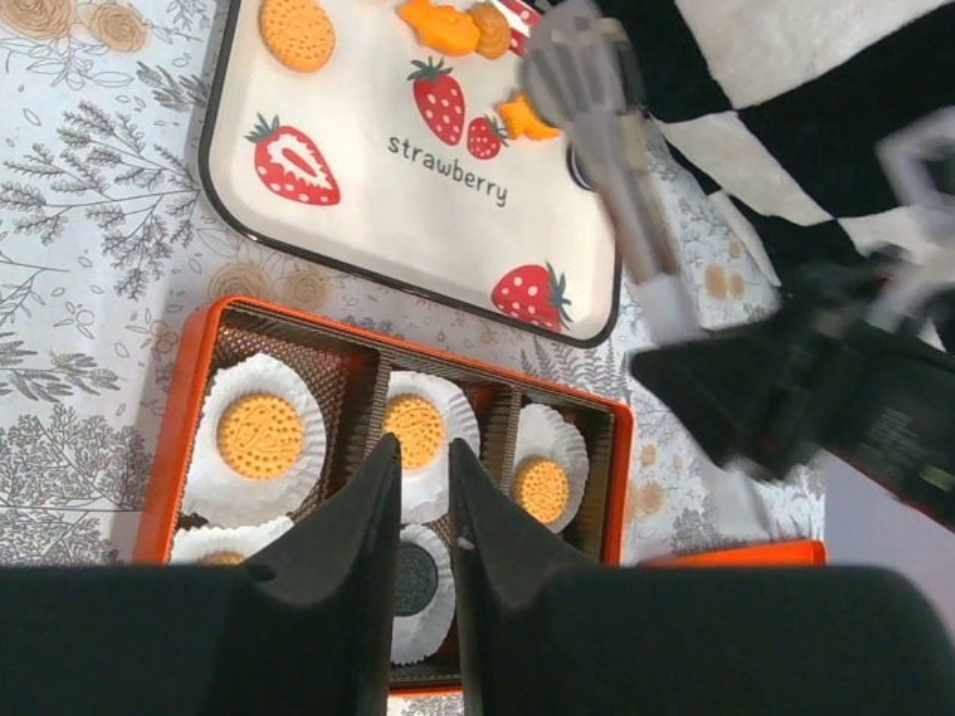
Q: Hit the yellow cookie at (299,33) from its left side, as seen in the image: would it move toward the picture's middle?
[A] no
[B] yes
A: B
Q: Suppose the left side of the image were blacked out. Would the yellow cookie at (299,33) be hidden?
[A] yes
[B] no
A: A
